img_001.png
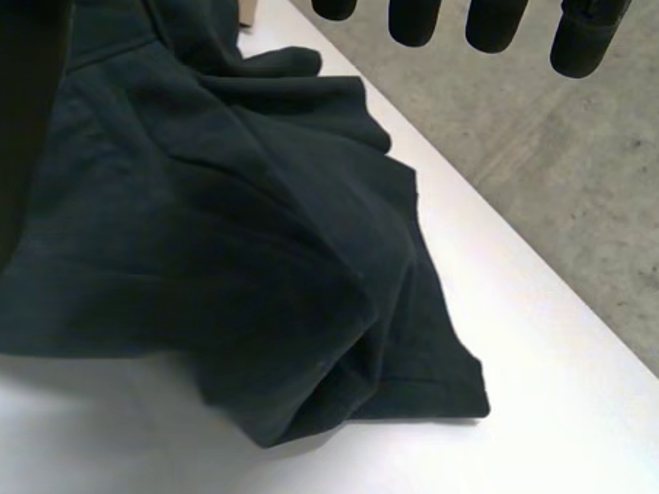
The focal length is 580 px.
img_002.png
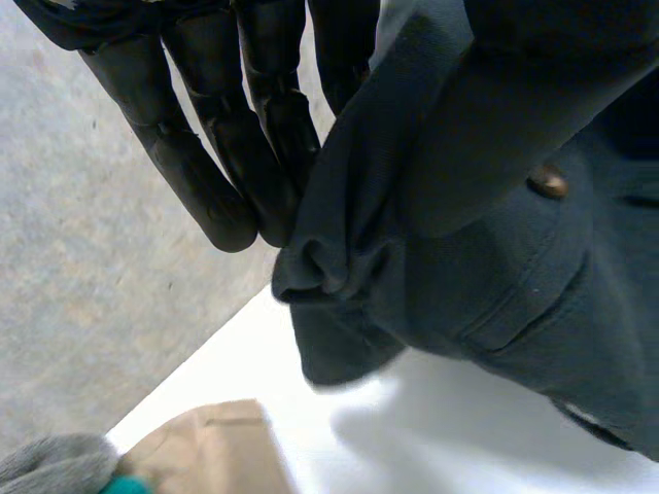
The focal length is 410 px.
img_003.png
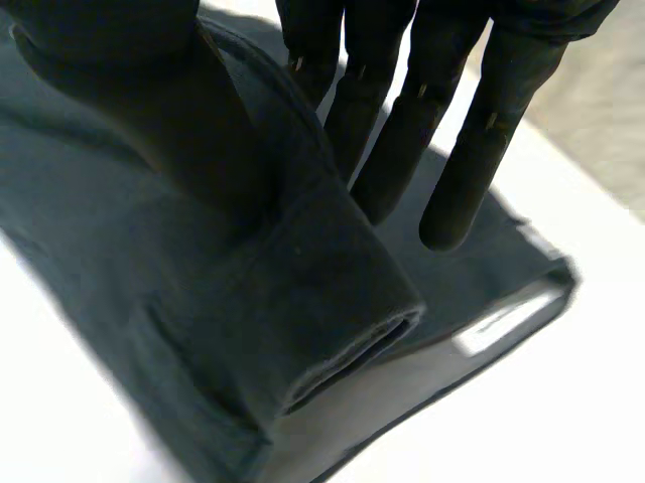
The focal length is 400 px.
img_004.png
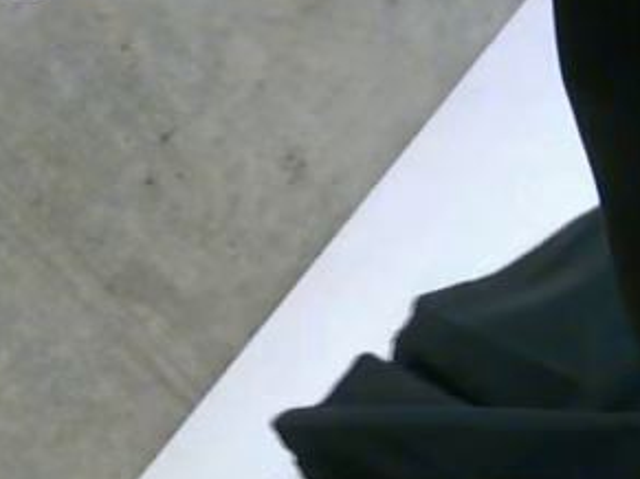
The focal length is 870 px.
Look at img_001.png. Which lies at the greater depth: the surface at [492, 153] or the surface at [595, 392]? Probably the surface at [492, 153].
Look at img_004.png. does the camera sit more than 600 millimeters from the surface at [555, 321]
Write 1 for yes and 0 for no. 0
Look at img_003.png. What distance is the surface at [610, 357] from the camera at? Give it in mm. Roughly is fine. It's 392 millimeters away.
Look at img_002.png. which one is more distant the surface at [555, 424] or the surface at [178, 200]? The surface at [178, 200], by depth.
